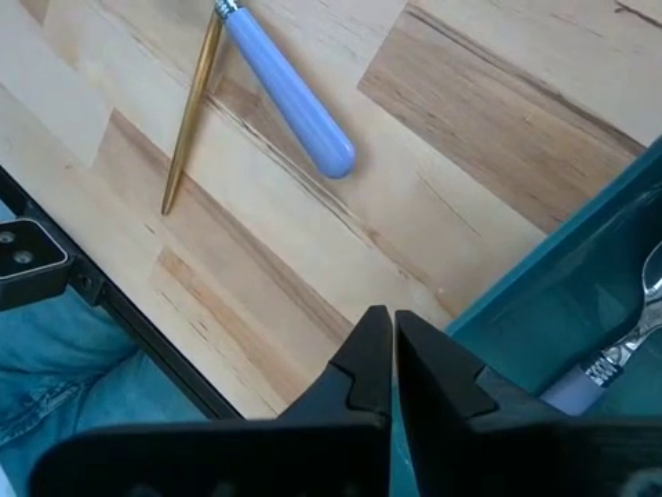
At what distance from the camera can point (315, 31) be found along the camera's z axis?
0.630 feet

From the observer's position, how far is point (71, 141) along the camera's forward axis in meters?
0.278

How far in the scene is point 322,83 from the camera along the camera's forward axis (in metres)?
0.195

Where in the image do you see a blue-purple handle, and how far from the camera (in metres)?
(577, 391), 0.159 metres

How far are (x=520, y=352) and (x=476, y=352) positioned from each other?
1.7 cm

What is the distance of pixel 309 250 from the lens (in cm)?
21.3

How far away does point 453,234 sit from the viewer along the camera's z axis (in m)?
0.180

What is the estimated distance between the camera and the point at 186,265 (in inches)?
9.88

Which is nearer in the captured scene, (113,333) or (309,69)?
(309,69)

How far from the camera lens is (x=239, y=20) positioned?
196mm

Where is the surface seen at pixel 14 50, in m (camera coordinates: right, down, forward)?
(-0.195, -0.122, 0.286)

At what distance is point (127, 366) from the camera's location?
0.521m

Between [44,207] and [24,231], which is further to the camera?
[44,207]

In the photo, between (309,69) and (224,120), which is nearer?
(309,69)

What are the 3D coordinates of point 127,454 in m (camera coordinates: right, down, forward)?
(-0.016, 0.016, 0.035)

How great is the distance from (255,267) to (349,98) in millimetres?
95

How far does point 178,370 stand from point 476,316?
0.180 metres

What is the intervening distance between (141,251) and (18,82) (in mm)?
138
